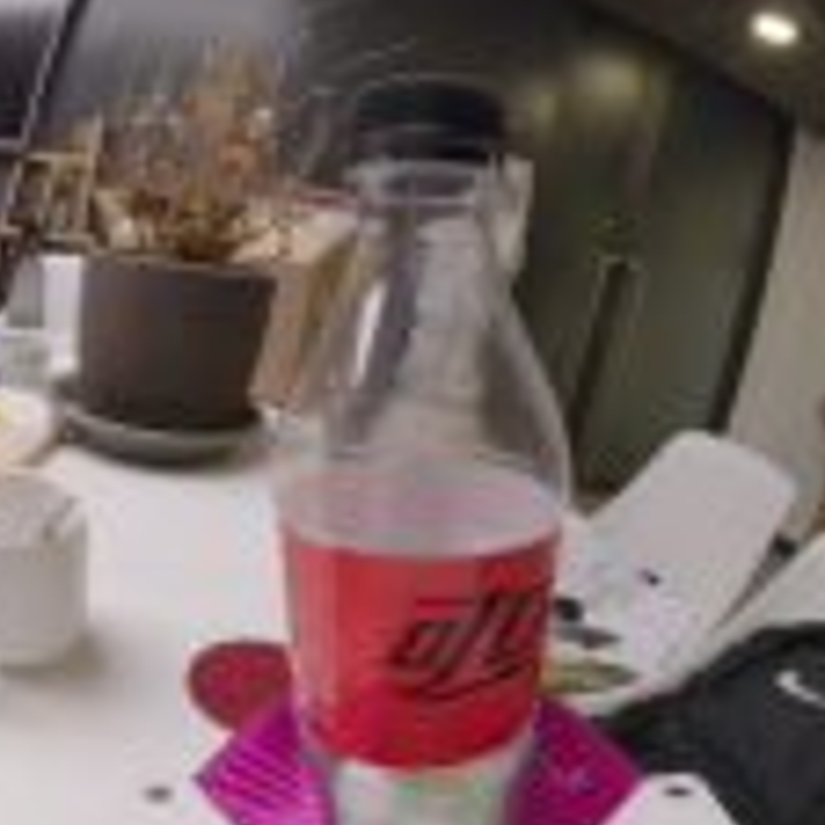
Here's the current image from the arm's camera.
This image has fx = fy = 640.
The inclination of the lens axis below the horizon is 13 deg.
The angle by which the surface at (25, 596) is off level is 88 deg.
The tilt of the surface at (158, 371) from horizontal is 84 deg.
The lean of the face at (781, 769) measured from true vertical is 48 deg.
